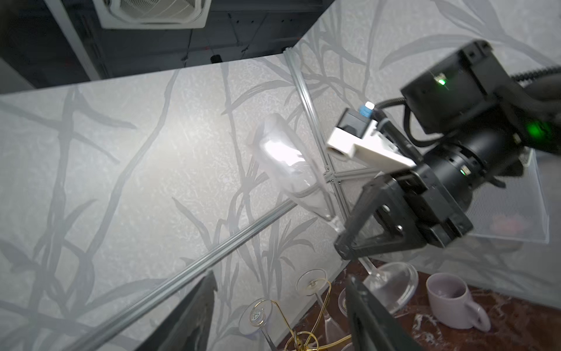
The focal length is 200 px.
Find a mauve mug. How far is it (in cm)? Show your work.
Location: (456, 311)
Endpoints: (437, 318), (471, 295)
Size in pixels = √((471 − 437)² + (318 − 295)²) = 41 px
Actual size ≈ 10.8 cm
Depth = focal length × actual size ÷ size in pixels = 200 × 10.8 ÷ 41 = 52.7 cm
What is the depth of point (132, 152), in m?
0.559
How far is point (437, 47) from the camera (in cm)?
51.8
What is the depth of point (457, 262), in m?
0.682
